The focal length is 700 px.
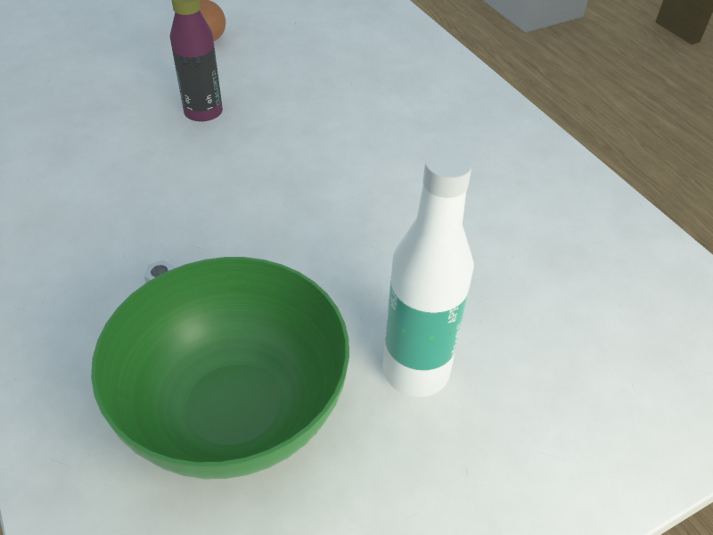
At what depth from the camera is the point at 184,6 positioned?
29.82 inches

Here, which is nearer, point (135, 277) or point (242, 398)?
point (242, 398)

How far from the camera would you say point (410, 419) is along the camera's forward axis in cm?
58.5

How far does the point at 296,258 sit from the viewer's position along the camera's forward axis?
0.71 metres

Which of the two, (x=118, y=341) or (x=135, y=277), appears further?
(x=135, y=277)

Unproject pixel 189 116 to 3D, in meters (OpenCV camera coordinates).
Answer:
(-0.204, -0.185, 0.856)

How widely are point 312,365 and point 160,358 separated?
0.13 m

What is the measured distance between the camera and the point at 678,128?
2221mm

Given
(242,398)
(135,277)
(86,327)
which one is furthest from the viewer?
(135,277)

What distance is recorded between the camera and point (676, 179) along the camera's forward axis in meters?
2.05

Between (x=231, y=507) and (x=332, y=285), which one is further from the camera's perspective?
(x=332, y=285)

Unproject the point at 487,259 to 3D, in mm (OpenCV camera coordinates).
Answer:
(133, -9, 713)

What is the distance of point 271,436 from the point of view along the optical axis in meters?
0.56

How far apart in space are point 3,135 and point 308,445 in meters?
0.55

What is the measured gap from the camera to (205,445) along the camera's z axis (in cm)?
55.8

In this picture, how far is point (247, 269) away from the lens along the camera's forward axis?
60.0cm

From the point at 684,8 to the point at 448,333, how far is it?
2.50 meters

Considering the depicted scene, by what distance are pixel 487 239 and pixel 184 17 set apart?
408mm

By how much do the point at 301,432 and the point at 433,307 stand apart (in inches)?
5.10

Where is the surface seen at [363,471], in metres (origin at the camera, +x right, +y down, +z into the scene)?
(0.005, 0.161, 0.553)

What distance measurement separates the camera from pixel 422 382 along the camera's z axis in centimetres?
58.4

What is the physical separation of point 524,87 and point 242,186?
1799 millimetres

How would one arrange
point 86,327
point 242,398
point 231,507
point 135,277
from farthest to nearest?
point 135,277 > point 86,327 > point 242,398 > point 231,507
